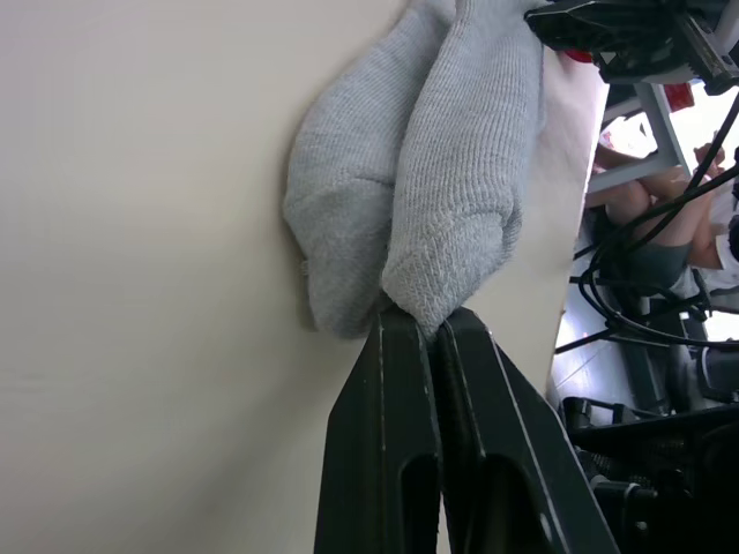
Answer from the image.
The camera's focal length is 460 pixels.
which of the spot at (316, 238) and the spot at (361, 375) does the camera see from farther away The spot at (316, 238).
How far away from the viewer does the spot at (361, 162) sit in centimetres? 11.5 cm.
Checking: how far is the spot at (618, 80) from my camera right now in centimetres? 25.2 cm.
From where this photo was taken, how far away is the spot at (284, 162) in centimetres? 12.9 cm.
